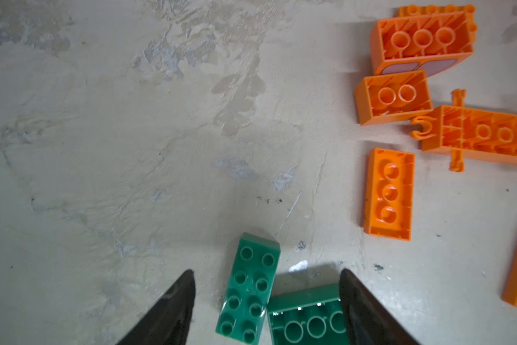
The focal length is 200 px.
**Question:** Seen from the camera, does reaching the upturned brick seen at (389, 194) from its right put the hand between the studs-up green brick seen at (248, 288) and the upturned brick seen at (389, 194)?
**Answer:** no

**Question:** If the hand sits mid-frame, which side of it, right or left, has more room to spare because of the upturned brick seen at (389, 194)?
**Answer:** left

